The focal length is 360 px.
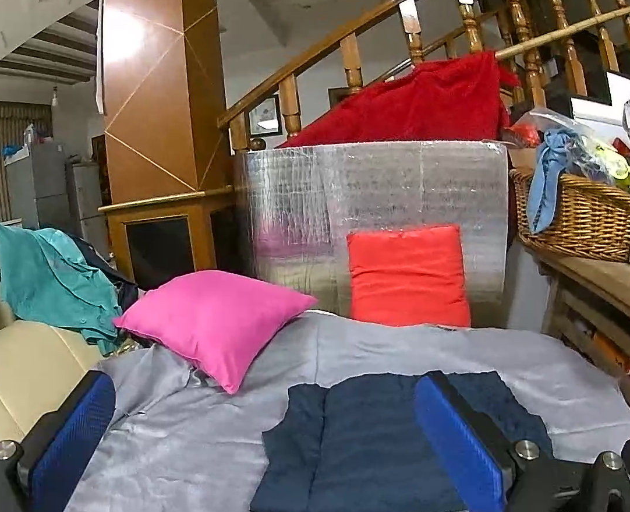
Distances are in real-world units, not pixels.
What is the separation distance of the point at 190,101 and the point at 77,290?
0.712 metres

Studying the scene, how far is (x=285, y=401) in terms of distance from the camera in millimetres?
732

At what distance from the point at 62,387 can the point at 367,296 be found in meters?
0.924

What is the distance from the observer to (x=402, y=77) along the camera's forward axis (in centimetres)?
116.1

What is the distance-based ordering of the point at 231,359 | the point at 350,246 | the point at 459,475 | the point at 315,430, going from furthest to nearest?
1. the point at 350,246
2. the point at 231,359
3. the point at 315,430
4. the point at 459,475

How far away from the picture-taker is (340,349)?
91.1 cm

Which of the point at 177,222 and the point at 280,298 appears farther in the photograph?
the point at 177,222

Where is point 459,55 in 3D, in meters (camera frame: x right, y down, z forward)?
(1.149, -1.509, 2.253)

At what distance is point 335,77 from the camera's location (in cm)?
403.5

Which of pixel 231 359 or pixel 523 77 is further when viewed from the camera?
pixel 523 77

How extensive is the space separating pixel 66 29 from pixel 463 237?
399.5cm

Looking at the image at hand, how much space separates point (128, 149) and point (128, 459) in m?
1.031

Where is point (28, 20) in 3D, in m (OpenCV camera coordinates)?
(-2.397, -2.177, 1.857)

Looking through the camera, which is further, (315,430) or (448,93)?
(448,93)

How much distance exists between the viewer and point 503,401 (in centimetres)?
57.7

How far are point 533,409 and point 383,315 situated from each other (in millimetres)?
576

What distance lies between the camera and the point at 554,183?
0.783 metres

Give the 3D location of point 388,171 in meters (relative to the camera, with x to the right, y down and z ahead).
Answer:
(0.265, -0.296, 1.226)

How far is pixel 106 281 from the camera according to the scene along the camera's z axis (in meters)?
0.952

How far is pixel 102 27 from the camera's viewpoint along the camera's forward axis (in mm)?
1013

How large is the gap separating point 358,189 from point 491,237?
521 millimetres

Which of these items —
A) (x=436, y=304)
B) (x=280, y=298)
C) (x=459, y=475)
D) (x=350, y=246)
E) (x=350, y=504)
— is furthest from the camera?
(x=350, y=246)

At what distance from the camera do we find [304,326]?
96.6 centimetres
